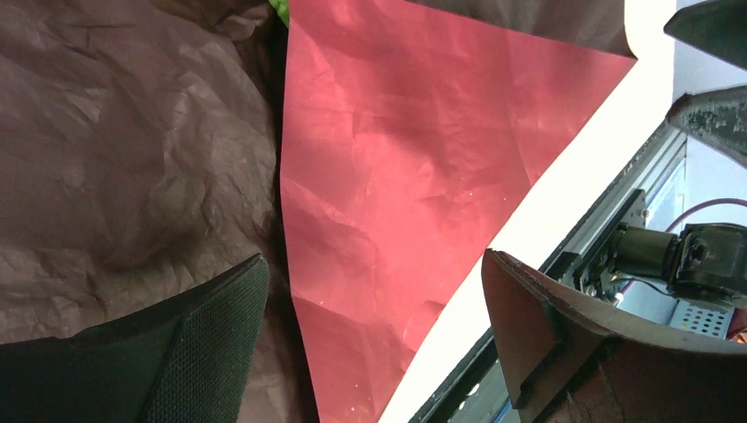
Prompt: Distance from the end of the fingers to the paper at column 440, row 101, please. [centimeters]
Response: 10.5 centimetres

